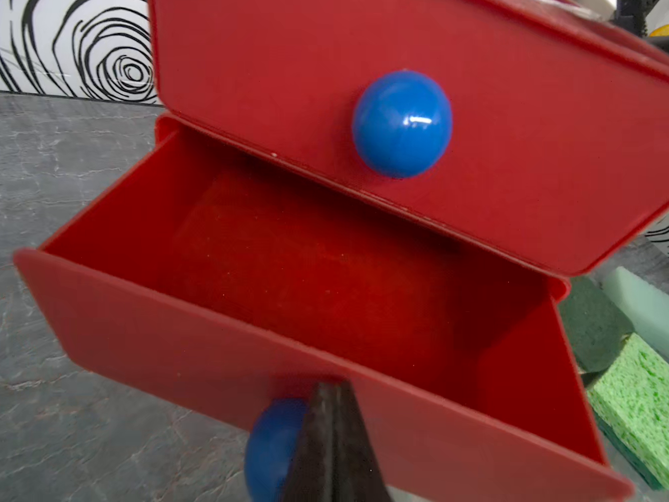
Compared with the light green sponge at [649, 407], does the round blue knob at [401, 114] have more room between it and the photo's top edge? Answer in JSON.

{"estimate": "no"}

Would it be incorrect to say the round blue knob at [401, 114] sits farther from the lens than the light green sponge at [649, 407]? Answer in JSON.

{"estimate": "yes"}

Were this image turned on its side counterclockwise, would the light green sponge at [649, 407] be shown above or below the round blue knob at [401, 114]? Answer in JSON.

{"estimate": "above"}

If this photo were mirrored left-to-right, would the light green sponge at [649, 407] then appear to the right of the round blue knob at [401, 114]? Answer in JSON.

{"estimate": "no"}

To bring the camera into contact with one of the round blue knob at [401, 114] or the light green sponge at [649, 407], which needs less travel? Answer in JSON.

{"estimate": "the round blue knob"}

